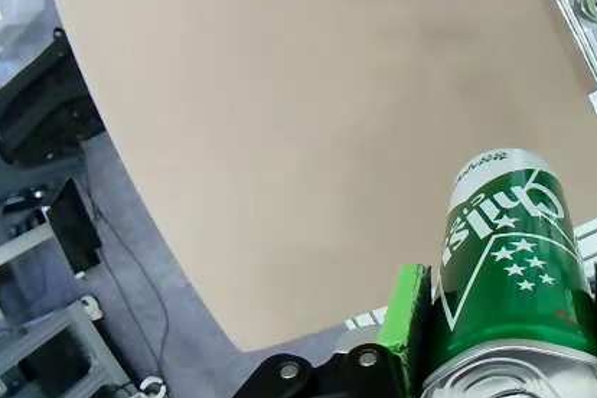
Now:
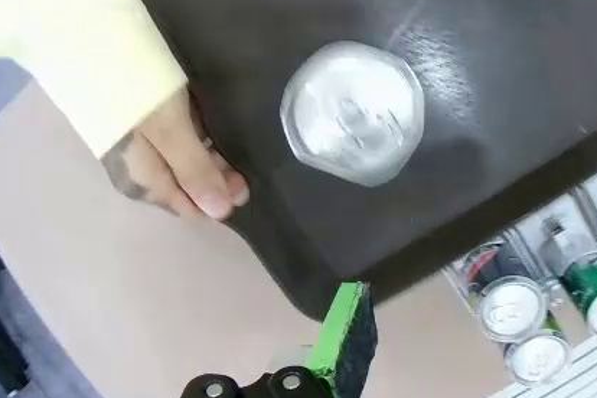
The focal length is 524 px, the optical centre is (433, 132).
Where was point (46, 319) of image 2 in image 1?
[97, 87]
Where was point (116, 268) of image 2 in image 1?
[181, 16]
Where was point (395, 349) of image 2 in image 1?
[487, 130]
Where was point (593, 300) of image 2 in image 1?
out of view
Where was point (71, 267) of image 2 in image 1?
[134, 20]
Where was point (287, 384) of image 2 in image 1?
on the gripper
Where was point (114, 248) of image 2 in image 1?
out of view
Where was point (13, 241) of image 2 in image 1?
[81, 0]
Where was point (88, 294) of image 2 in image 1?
[146, 51]
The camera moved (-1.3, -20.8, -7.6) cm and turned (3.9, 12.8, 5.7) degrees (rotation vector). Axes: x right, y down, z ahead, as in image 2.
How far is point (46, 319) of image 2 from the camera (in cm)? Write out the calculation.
Match in image 1: (97, 87)
Lens distortion: too large to triangulate
Depth ≈ 49.3 cm
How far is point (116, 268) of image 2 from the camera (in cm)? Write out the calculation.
Match in image 1: (181, 16)
Lens distortion: too large to triangulate
Depth ≈ 49.3 cm
